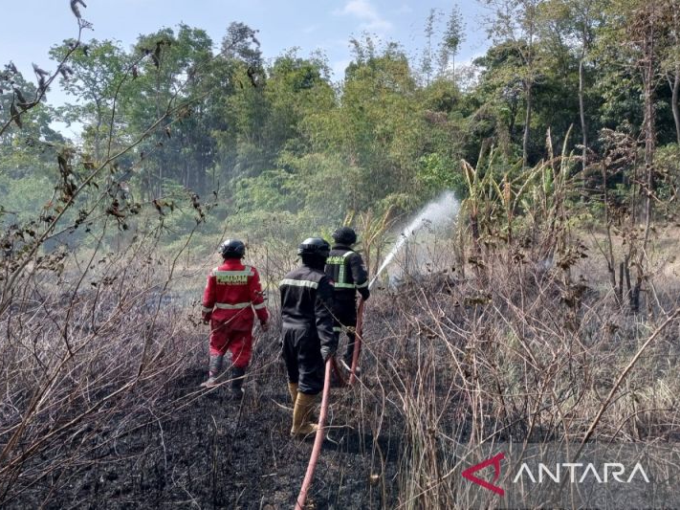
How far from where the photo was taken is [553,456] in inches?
117

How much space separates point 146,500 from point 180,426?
1.08 meters

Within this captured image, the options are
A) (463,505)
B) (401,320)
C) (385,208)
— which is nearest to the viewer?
(463,505)

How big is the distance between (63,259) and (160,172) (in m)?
30.7

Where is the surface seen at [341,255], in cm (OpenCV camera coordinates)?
(2, 1, 586)

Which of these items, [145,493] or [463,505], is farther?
[145,493]

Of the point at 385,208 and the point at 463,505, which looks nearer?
the point at 463,505

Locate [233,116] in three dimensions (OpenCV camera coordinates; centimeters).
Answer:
(-522, -683, 3114)

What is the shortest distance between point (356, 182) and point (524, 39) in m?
8.20

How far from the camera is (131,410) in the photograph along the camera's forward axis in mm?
4530

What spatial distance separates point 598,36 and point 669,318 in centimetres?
2013

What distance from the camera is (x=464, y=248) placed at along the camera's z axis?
7978mm

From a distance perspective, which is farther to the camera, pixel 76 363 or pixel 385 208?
pixel 385 208

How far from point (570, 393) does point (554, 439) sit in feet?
1.14

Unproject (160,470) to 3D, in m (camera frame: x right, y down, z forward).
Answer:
(-1.08, 1.29, 3.80)

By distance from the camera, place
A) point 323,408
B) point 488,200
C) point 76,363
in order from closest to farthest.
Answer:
1. point 323,408
2. point 76,363
3. point 488,200

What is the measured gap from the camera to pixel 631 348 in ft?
19.4

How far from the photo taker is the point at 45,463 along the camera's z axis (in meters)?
3.49

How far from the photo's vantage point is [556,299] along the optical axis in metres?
4.45

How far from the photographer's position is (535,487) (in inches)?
109

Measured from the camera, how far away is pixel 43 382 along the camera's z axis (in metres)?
3.18

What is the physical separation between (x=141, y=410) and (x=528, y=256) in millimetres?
3801

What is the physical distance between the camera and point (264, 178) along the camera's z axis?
27.6m
